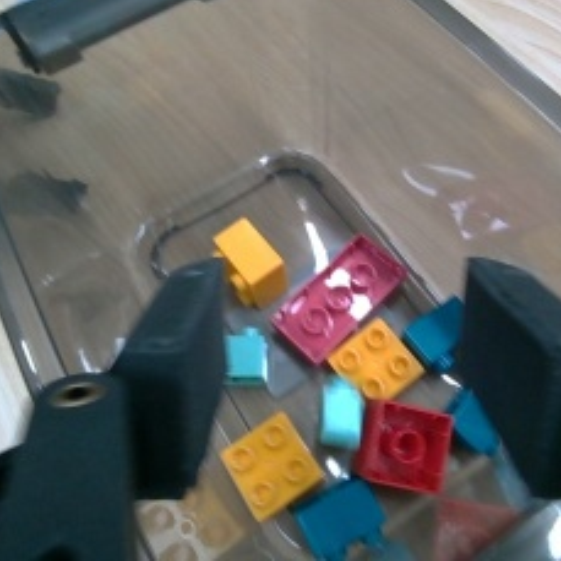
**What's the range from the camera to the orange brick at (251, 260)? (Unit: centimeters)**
24.4 centimeters.

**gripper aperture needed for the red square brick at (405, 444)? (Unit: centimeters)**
About 3.4 centimeters, judging by the image.

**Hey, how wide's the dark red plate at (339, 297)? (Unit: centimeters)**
3.0 centimeters, roughly.

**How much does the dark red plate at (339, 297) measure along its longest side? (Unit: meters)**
My estimate is 0.063 meters.

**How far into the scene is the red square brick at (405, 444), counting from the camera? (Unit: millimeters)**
Roughly 216 millimeters.

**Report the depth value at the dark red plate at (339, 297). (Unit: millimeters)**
I'd estimate 254 millimeters.

